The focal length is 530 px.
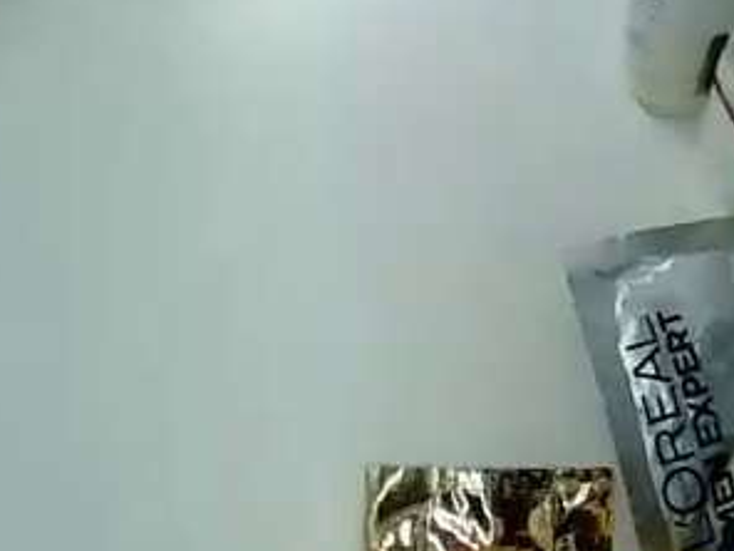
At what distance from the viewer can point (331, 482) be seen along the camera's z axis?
0.131 m

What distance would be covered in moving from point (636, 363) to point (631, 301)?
18 mm

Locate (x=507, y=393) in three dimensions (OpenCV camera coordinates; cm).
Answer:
(3.6, 3.1, 13.1)

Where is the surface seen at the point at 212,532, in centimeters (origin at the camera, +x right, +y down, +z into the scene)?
(-4.8, 7.0, 13.3)

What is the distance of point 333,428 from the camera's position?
5.43 inches

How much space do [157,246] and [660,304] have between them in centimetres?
16.9

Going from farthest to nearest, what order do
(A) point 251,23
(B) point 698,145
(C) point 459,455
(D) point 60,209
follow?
1. (A) point 251,23
2. (D) point 60,209
3. (B) point 698,145
4. (C) point 459,455

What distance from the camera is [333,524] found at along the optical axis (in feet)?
0.413

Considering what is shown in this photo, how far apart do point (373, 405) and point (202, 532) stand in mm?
64

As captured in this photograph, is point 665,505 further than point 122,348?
No

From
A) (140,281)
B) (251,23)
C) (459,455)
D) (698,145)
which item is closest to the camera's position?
(459,455)

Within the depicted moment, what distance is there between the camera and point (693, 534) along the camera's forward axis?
100mm

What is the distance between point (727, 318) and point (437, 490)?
94 mm

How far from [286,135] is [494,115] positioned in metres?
0.076

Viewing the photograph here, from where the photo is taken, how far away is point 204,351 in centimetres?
15.9

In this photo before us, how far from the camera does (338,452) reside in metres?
0.134

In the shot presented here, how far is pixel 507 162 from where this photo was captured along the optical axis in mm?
164

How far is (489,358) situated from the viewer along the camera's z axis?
0.136 m

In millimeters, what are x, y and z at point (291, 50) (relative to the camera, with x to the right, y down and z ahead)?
(-38, -99, 218)

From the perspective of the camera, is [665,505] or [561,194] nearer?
[665,505]

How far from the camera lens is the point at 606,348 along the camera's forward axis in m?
0.128

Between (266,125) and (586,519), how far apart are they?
0.173 meters

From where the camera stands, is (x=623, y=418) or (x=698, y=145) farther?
(x=698, y=145)
